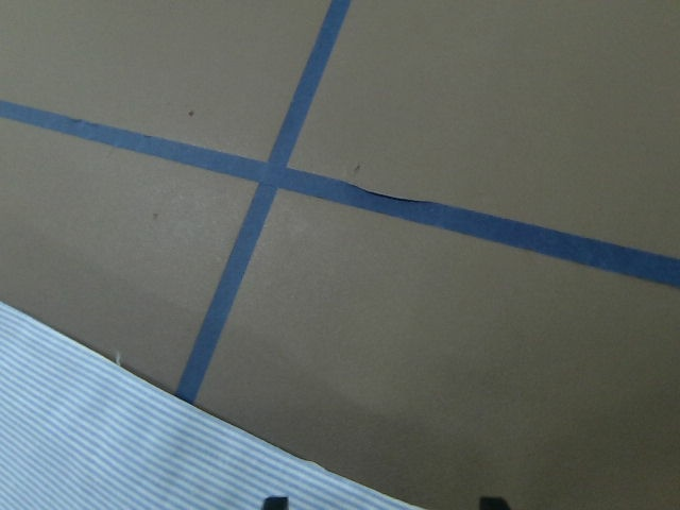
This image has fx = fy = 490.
Q1. The surface at column 71, row 407 is how far from the surface at column 405, row 98?
1) 0.070 m 2) 0.041 m 3) 0.117 m 4) 0.197 m
A1. 4) 0.197 m

Q2. How far is the surface at column 214, row 435 from the surface at column 321, row 149?
1) 0.127 m 2) 0.048 m 3) 0.208 m 4) 0.078 m
A2. 1) 0.127 m

Q3. The surface at column 71, row 407 is it farther from camera than the surface at column 629, row 201?
1) No 2) Yes
A3. 2) Yes

Q4. Quick sanity check: the surface at column 436, row 245 more than 0.4 m out from the camera?
1) No 2) Yes
A4. 1) No

